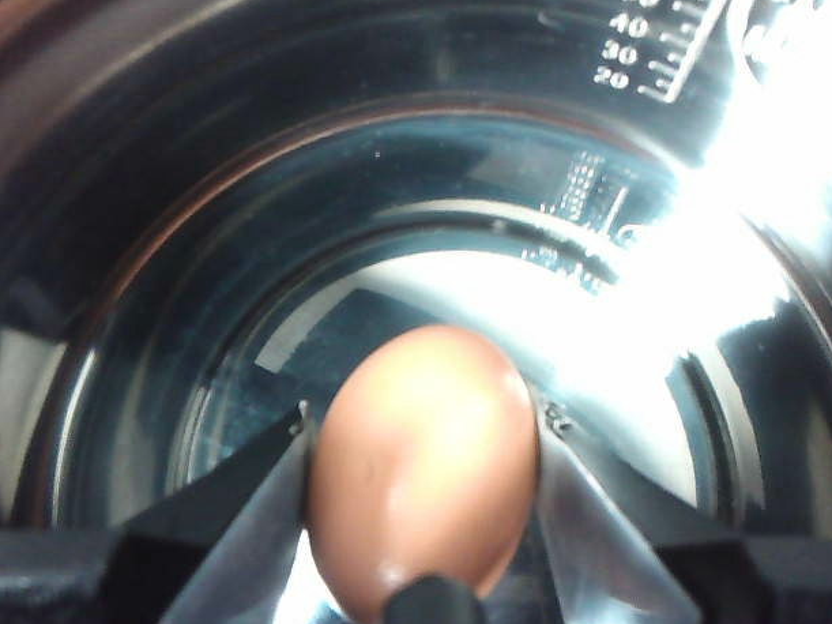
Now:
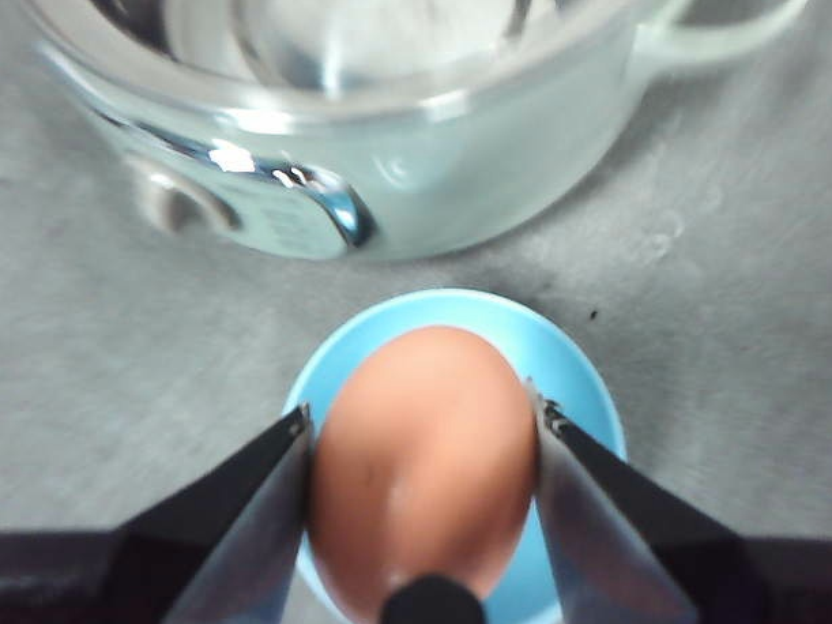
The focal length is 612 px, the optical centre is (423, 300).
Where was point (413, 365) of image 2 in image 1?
moved
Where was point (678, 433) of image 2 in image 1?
out of view
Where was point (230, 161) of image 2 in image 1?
out of view
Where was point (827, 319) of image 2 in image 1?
out of view
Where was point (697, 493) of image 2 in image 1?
out of view
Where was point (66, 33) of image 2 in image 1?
out of view
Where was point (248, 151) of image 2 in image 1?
out of view
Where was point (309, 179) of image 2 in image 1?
out of view
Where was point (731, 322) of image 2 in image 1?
out of view
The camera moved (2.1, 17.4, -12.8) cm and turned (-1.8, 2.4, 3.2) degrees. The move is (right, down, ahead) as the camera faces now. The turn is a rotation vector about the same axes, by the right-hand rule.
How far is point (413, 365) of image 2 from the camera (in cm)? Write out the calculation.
In image 1: it moved, so can't triangulate
Depth ≈ 11.5 cm
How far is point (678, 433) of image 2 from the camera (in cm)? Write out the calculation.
In image 1: out of view, so can't triangulate
Depth ≈ 26.2 cm
